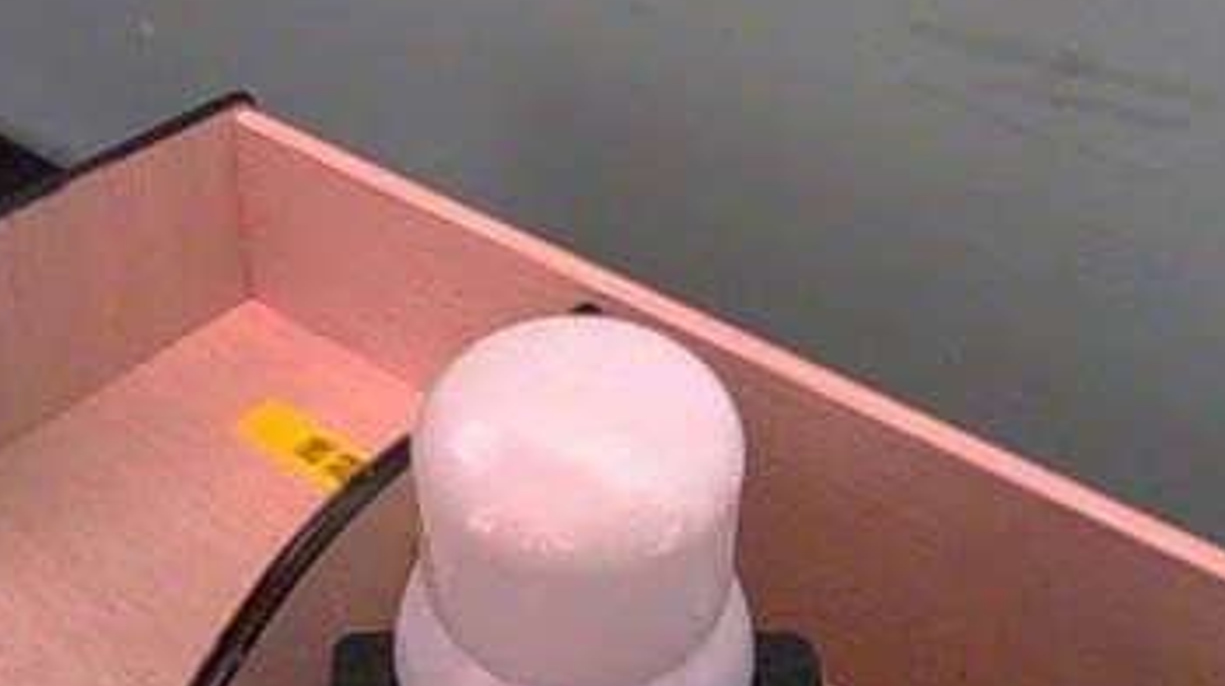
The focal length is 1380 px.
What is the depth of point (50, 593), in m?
0.270
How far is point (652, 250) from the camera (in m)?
0.390
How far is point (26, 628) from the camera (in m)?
0.264
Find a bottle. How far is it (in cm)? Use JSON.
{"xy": [575, 621], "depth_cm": 13.3}
